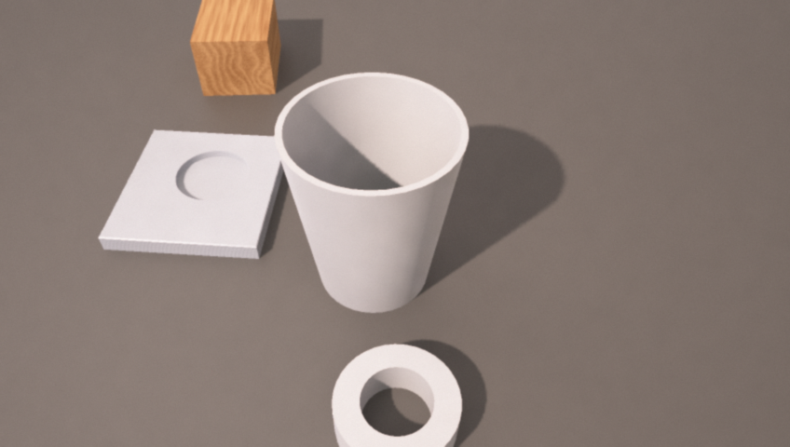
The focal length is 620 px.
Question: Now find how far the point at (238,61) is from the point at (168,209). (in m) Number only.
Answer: 0.125

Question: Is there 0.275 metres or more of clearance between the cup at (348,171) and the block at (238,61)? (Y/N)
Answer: N.

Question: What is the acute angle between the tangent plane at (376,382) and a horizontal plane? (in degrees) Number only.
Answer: 90

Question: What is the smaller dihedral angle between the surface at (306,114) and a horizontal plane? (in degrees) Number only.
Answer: 82

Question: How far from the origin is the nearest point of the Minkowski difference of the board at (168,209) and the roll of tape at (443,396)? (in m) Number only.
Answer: 0.092

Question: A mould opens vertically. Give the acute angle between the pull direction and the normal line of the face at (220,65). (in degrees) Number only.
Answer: 90

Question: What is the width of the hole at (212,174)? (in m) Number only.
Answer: 0.043

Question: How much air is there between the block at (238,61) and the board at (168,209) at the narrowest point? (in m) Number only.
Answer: 0.051

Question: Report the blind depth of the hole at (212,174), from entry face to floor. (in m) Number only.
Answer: 0.005

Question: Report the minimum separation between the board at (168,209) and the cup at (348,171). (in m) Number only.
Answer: 0.033

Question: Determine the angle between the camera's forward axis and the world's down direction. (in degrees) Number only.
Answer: 43

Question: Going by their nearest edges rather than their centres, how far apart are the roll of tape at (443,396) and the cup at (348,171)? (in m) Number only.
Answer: 0.028

